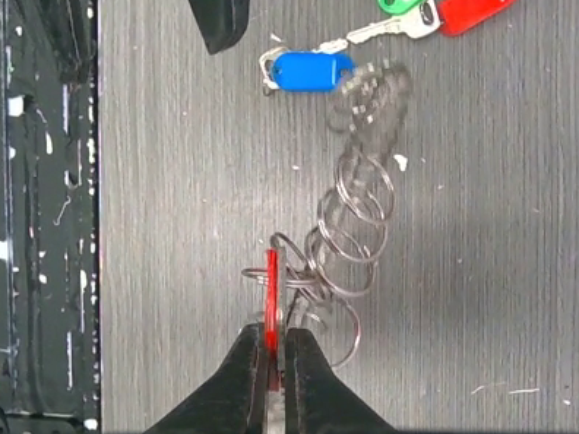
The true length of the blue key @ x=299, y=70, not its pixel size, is 4.7 centimetres.
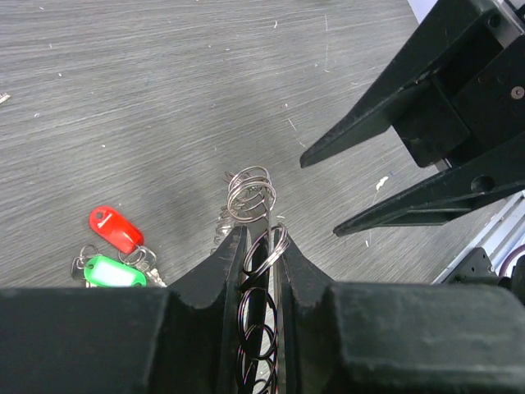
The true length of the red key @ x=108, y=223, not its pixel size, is 4.4 centimetres.
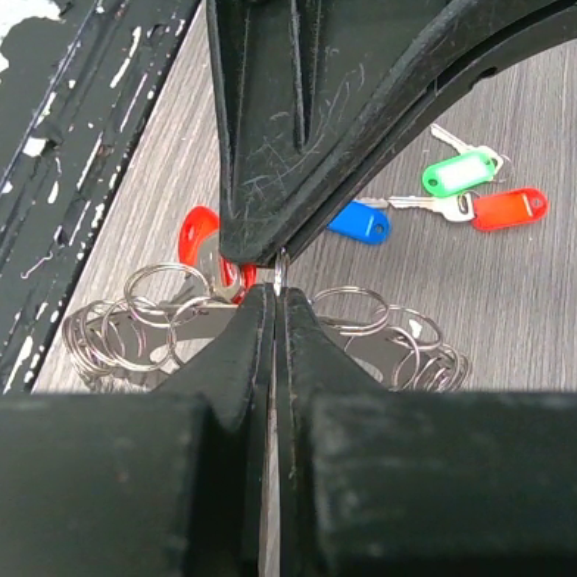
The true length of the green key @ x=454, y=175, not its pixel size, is 4.9 centimetres.
